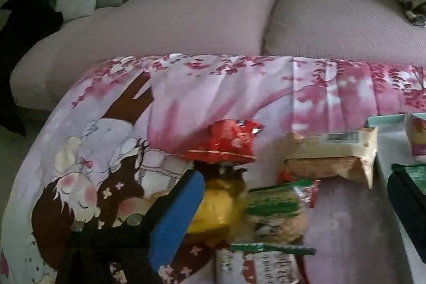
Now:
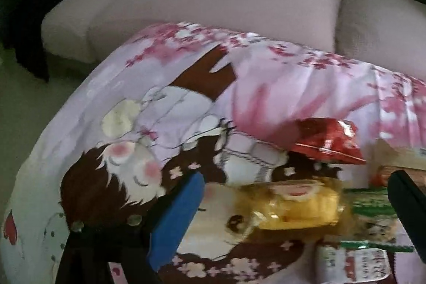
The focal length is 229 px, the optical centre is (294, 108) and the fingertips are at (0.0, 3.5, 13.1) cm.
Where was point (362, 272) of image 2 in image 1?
[265, 277]
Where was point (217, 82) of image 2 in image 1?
[137, 106]
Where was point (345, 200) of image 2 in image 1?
[242, 201]
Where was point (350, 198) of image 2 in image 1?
[245, 199]
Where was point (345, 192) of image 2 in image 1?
[249, 193]
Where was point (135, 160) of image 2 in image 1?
[79, 188]
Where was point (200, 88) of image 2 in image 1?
[123, 115]
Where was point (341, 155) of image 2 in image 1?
[230, 155]
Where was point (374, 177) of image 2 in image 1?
[280, 173]
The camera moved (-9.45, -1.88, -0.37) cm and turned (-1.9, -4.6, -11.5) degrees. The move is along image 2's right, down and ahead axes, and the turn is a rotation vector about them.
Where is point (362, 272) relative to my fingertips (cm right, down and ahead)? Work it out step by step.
Same point in image 1: (265, 277)
Lens distortion: too large to triangulate
Estimated depth ≈ 15.1 cm
Right of the camera ≈ 5.8 cm
Down from the camera ≈ 13.9 cm
Offset = (right, down, depth) - fingertips = (5.8, 13.9, 15.1) - (0.0, 3.5, 13.1) = (5.8, 10.4, 2.0) cm
Between the fingers? no
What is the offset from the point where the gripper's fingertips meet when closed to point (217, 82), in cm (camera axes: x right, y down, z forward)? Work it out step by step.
Same point in image 1: (137, 106)
Lens distortion: too large to triangulate
Estimated depth ≈ 29.7 cm
Right of the camera ≈ -10.4 cm
Down from the camera ≈ -3.6 cm
Offset = (right, down, depth) - fingertips = (-10.4, -3.6, 29.7) - (0.0, 3.5, 13.1) = (-10.4, -7.1, 16.6) cm
Between the fingers? no
